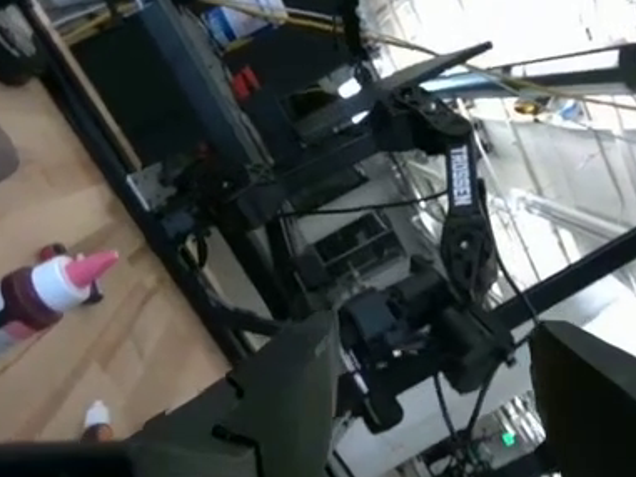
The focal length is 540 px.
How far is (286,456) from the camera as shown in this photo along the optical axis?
0.067m

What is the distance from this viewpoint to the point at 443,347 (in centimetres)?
51.9

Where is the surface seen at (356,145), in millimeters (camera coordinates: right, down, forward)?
(53, -123, 722)

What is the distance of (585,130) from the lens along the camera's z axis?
13.649 ft

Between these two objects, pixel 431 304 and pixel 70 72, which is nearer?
pixel 431 304

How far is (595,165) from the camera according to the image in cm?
417.9

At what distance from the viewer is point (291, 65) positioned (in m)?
1.857

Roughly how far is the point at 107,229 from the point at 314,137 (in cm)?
28.1

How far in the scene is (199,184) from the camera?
0.794m

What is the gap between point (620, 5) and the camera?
315.5 centimetres

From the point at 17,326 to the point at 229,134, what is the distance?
3.063 ft

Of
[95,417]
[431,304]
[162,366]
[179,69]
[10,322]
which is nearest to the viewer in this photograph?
[10,322]

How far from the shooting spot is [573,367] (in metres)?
0.081

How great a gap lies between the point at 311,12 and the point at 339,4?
4.92 inches

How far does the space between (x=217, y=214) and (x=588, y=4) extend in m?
3.590

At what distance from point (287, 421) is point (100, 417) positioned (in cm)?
42.9

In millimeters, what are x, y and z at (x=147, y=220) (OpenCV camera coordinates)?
(-231, -24, 784)

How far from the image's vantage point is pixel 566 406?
3.29 inches

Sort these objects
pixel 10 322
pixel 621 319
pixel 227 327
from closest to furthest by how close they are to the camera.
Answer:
pixel 10 322
pixel 227 327
pixel 621 319

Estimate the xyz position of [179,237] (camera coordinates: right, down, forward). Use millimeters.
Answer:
(-195, -1, 810)

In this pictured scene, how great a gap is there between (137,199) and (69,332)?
324mm

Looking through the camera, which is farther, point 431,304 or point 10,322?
point 431,304
